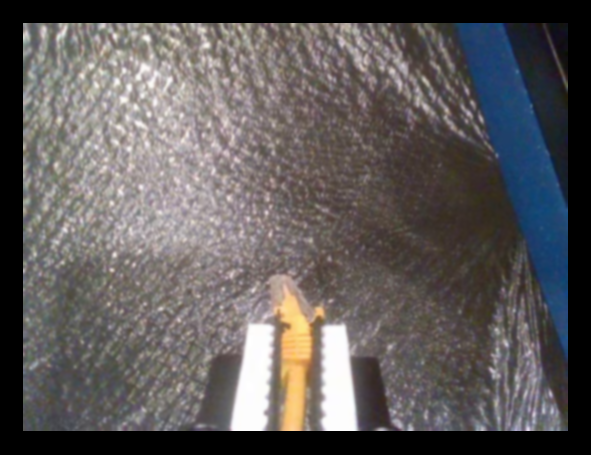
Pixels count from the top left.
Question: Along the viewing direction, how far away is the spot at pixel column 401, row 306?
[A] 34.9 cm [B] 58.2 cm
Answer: A

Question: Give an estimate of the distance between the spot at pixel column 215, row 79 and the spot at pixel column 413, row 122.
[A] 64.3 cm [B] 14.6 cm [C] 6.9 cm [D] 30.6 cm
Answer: B

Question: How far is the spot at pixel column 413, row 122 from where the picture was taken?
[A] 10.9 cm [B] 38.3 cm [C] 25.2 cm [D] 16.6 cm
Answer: B

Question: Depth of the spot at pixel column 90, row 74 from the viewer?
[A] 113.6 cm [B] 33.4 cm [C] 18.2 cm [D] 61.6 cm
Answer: B

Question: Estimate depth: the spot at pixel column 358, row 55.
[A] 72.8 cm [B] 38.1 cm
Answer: B

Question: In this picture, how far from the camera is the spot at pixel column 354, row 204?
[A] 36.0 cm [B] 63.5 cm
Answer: A

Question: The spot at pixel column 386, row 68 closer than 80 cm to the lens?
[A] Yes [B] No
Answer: A

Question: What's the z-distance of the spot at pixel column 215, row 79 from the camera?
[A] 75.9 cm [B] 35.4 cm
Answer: B

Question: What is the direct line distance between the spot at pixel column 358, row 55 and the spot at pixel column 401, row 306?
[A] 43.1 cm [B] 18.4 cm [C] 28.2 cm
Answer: B

